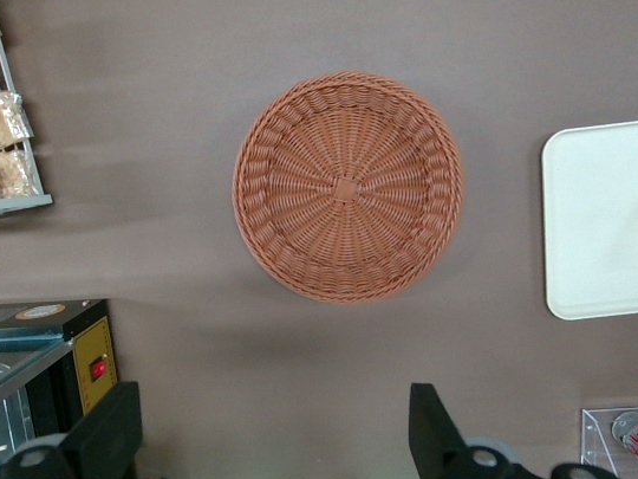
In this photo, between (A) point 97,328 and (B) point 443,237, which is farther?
(A) point 97,328

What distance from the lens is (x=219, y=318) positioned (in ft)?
2.21

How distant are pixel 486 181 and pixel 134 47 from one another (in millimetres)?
512

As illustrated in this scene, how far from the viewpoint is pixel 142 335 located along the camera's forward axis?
2.237ft

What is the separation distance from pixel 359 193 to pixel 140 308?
36.4 centimetres

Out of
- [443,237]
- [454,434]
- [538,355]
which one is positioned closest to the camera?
[454,434]

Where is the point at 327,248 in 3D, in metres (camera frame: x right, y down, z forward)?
(0.012, 0.013, 0.639)

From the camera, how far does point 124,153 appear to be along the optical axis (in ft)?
2.10

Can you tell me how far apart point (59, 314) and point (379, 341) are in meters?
0.44

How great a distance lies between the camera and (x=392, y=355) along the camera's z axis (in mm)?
675

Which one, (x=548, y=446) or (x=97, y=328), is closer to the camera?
(x=97, y=328)

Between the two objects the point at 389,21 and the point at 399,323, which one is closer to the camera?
the point at 389,21

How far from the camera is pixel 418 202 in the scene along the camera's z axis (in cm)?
62.2

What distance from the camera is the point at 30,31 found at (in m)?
0.62

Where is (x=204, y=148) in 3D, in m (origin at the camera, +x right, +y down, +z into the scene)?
(-0.158, -0.126, 0.634)

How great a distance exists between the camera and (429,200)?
61.2cm

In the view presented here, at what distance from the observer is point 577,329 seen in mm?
661

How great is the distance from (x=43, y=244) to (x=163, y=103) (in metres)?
0.28

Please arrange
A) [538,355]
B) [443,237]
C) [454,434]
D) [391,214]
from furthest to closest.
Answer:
1. [538,355]
2. [391,214]
3. [443,237]
4. [454,434]

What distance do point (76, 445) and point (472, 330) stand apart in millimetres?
628

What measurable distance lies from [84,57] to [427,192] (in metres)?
0.50

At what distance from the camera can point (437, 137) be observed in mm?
569

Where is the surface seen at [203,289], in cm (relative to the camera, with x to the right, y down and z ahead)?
(-16.8, 7.3, 66.7)
